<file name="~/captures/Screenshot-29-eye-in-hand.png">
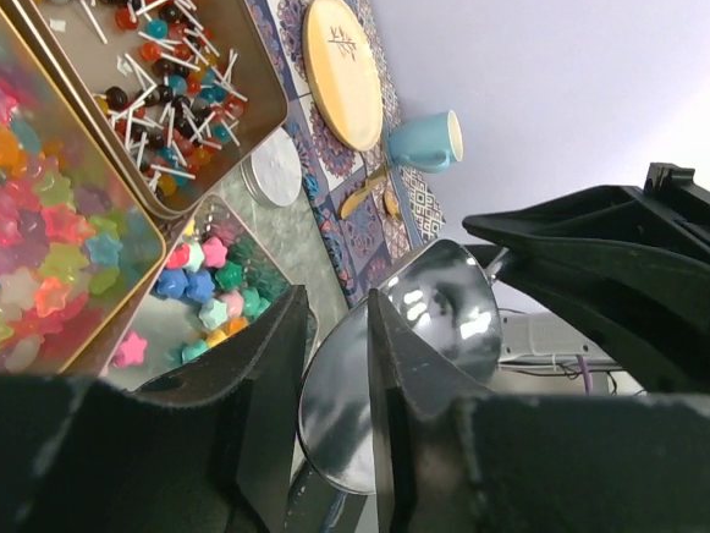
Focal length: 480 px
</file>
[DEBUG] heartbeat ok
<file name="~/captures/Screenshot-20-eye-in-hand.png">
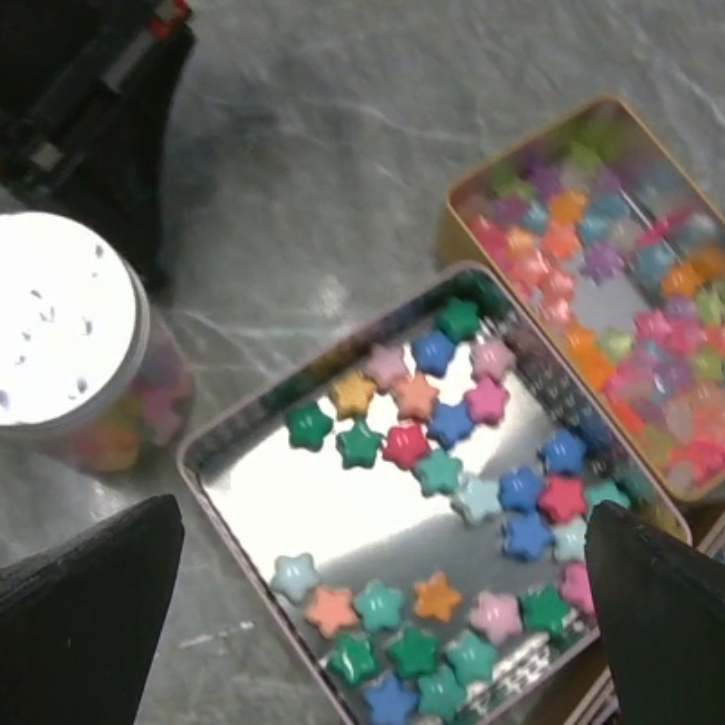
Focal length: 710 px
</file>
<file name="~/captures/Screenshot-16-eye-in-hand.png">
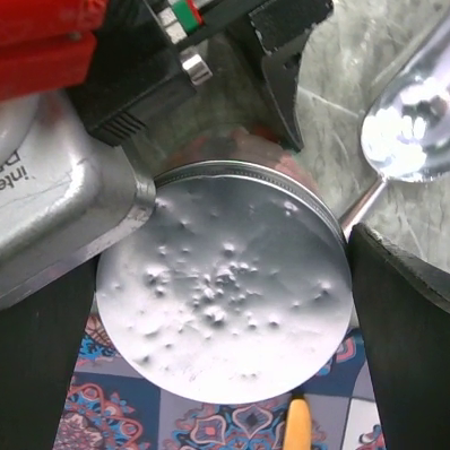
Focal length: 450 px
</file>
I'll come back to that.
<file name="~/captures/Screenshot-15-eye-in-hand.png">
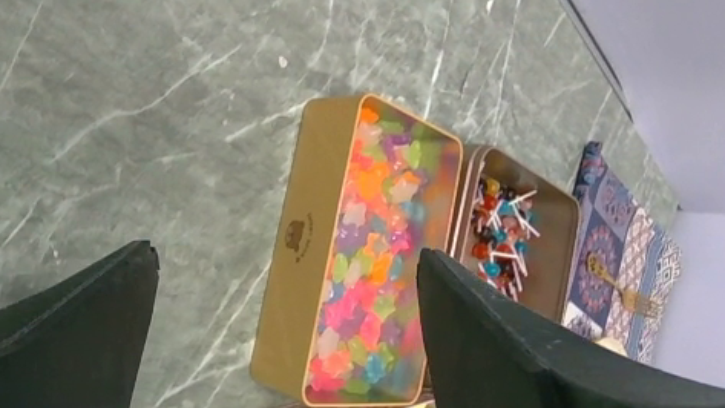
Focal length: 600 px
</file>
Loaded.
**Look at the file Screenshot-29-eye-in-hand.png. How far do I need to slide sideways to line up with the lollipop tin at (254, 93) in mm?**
86 mm to the left, more or less.

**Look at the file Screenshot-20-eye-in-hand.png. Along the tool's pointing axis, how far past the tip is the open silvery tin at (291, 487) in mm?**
Roughly 122 mm ahead of the tips.

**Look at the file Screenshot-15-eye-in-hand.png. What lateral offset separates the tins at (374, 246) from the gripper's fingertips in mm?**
Close to 49 mm to the right.

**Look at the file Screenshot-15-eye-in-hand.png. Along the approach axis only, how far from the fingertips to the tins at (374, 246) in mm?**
Close to 160 mm.

